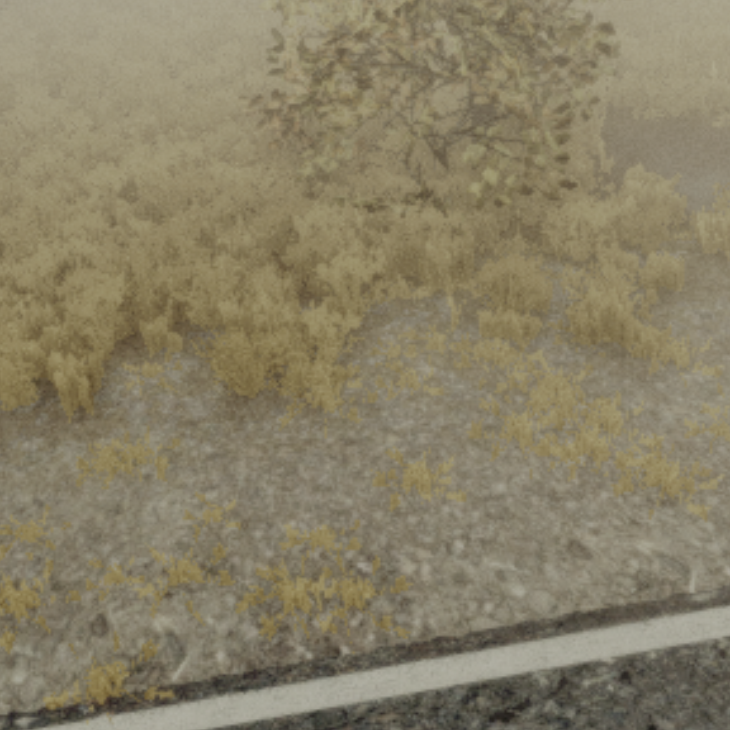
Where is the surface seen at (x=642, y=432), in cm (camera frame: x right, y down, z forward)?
(183, 40, 619)

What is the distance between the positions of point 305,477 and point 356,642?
4.23 feet

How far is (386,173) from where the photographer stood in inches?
353

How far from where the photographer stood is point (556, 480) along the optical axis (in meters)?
5.85

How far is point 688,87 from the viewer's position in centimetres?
1043

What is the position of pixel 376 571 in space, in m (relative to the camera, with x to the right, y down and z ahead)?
(0.01, 1.22, 5.28)

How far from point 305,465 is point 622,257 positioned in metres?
3.58

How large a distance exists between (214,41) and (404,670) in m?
11.2

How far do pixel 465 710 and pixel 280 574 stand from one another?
1290mm

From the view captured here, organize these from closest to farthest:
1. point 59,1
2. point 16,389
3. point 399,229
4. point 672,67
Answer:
point 16,389
point 399,229
point 672,67
point 59,1

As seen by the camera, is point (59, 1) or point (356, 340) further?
point (59, 1)

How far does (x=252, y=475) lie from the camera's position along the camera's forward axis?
5.88 metres

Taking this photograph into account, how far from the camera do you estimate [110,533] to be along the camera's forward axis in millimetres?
5476

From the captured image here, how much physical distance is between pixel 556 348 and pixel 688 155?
4295 mm

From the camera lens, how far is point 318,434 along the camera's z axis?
6183 mm

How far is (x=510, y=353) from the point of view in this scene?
678 centimetres

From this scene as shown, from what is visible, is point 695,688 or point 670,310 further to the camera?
point 670,310

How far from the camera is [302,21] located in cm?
1366

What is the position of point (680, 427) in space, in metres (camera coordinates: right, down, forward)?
(2.08, 0.36, 6.23)

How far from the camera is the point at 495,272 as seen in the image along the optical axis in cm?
702

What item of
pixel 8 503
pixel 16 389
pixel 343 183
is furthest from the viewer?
pixel 343 183

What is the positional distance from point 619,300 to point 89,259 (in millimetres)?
5161

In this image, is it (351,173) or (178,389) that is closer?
(178,389)
